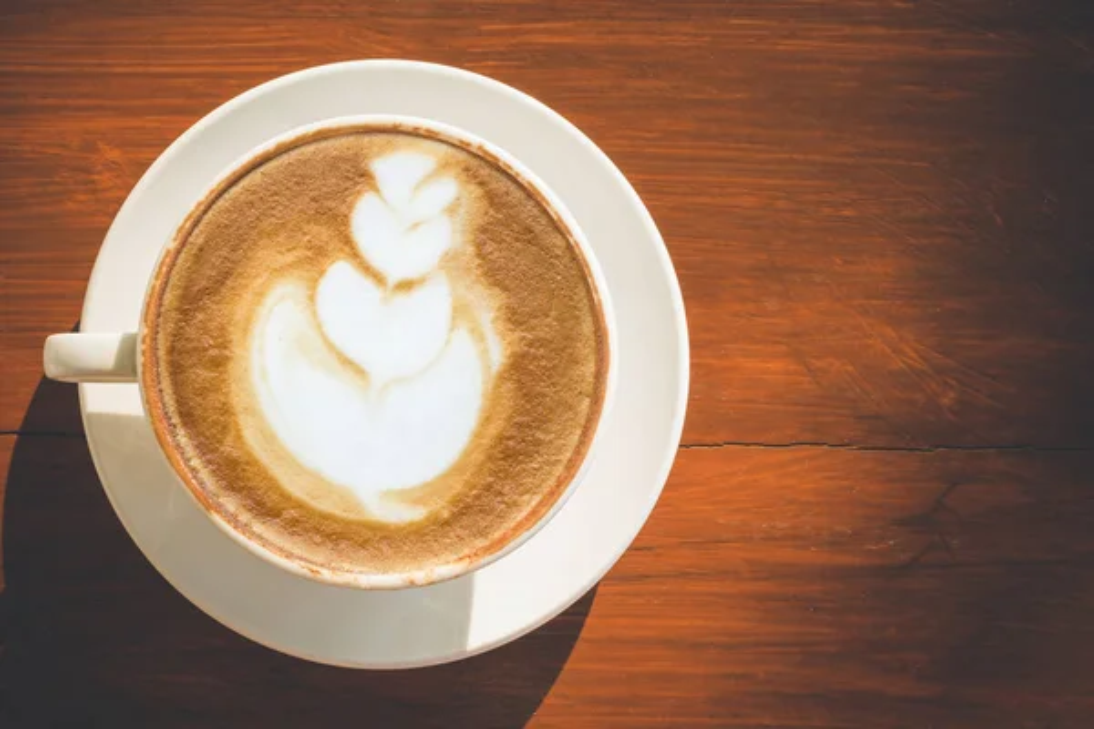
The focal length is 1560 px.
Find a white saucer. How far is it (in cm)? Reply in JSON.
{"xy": [502, 580], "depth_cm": 38.4}
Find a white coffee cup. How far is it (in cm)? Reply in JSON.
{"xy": [132, 356], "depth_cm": 35.1}
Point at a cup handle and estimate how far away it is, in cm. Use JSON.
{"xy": [92, 358], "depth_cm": 35.0}
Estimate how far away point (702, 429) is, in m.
0.42
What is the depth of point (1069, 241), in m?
0.43
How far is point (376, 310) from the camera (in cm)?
35.2
